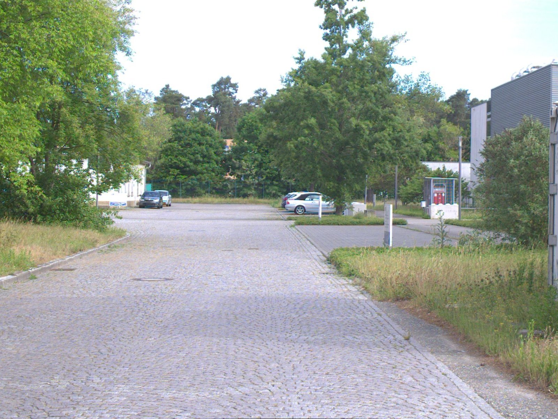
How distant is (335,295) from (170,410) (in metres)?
9.14

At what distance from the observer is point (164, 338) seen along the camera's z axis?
12116 mm

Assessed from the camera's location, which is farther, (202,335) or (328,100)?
(328,100)

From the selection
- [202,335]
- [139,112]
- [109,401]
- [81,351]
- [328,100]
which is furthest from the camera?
[328,100]

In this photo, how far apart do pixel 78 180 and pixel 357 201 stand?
1210 inches

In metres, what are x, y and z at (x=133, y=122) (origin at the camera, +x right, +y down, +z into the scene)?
(-4.56, -2.70, 37.48)

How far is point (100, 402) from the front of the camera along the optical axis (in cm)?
850

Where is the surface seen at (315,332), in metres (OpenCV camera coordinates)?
(0.39, 1.29, 12.64)

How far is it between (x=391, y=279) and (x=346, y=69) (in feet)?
164

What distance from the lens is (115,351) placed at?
36.7ft

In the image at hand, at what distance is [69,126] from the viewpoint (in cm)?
3543

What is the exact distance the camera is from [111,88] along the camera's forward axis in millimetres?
37078

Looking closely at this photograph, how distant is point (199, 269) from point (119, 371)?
13.1 m

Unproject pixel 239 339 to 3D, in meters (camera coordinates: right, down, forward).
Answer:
(-0.40, 1.29, 11.94)

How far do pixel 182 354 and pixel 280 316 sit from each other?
3300 millimetres

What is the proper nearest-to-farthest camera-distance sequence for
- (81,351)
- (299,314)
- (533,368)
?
(533,368) < (81,351) < (299,314)

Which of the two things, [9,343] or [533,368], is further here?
[9,343]

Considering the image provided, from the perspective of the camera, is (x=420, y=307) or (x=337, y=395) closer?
(x=337, y=395)

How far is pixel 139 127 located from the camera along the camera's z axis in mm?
36946

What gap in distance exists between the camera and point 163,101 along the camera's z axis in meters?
36.4

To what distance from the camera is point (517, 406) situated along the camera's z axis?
8.40m

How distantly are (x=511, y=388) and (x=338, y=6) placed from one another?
5919 cm

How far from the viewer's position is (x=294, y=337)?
12.2 meters
